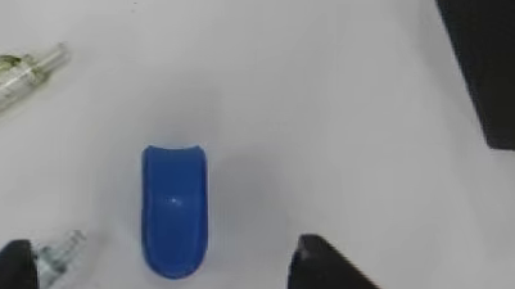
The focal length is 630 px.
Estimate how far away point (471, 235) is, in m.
0.217
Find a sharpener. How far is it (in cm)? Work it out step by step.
Pixel: (176, 206)
Edge pixels: (174, 148), (174, 279)
Apparent size = 279 - 148 = 131 px
Actual size ~ 3.9 cm
Distance = focal length * actual size / apparent size = 630 * 3.9 / 131 = 18.8 cm
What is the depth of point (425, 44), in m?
0.218
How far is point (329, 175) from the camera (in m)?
0.217
